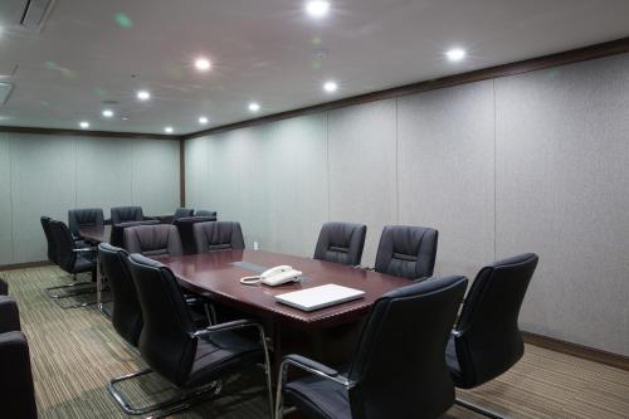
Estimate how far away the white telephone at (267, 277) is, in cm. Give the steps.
Opposite edges: (242, 283), (300, 270)
Physical size across the view ≈ 37.8 cm
Size in pixels = √((300 − 242)² + (283 − 270)²) = 59 px
Focal length ≈ 430 px
Distance = focal length × physical size ÷ size in pixels = 430 × 37.8 ÷ 59 = 275.5 cm
